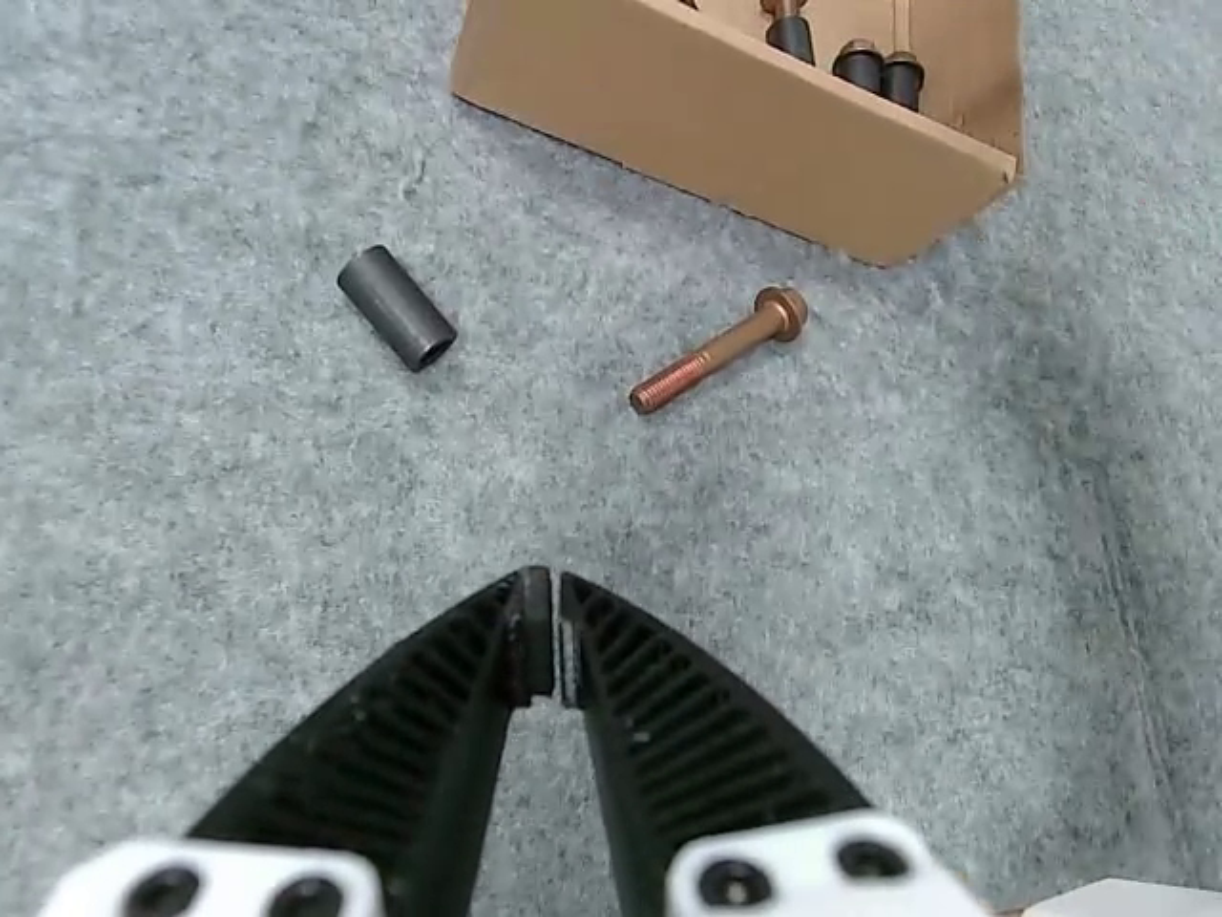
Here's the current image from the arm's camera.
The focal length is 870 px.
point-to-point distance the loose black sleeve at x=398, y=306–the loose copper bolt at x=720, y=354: 4 inches
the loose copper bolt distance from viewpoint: 11 inches
